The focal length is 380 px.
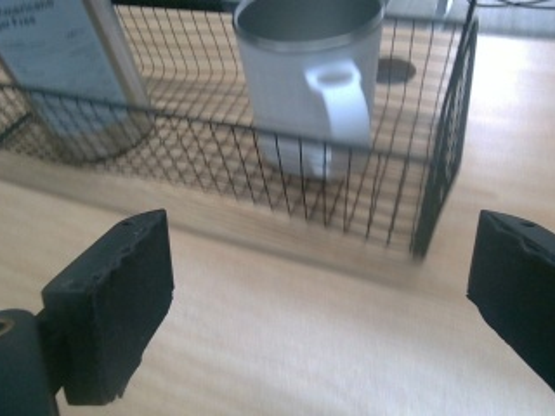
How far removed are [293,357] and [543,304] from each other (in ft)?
0.467

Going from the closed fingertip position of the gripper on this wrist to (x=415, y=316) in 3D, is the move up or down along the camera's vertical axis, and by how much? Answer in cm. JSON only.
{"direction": "down", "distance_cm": 4.9}

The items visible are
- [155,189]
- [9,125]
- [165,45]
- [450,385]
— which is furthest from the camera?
[165,45]

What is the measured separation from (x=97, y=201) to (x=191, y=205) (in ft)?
0.242

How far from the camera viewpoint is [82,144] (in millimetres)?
295

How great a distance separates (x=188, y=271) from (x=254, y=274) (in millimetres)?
42

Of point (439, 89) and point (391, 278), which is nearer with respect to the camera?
point (391, 278)

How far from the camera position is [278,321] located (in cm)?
20.5

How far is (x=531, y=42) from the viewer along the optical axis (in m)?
0.352

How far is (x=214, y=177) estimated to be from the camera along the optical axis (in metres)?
0.281

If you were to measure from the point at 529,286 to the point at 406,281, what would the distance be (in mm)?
142

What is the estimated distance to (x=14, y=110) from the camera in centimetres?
37.9

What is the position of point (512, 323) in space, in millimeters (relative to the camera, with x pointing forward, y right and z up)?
(78, 50, -24)

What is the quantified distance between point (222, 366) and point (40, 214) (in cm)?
18.7

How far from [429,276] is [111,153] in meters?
0.253

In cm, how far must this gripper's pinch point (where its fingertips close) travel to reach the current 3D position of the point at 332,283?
11.1

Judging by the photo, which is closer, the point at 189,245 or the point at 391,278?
the point at 391,278

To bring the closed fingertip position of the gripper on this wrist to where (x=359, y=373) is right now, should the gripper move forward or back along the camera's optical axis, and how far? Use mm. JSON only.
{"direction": "forward", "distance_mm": 71}

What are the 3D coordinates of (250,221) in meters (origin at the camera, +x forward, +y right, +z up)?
(0.252, -0.018, -0.009)

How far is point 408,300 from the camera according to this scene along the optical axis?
8.00 inches

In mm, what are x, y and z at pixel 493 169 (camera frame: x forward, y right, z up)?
(256, 150, 27)

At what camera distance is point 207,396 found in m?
0.186

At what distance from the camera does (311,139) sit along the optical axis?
0.591 ft

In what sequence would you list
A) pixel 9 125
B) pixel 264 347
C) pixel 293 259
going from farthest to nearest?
1. pixel 9 125
2. pixel 293 259
3. pixel 264 347

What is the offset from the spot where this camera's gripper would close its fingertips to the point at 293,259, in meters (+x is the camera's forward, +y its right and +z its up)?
(0.117, -0.002, -0.023)

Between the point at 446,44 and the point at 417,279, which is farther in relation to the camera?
the point at 446,44

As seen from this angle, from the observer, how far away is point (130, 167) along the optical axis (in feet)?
0.988
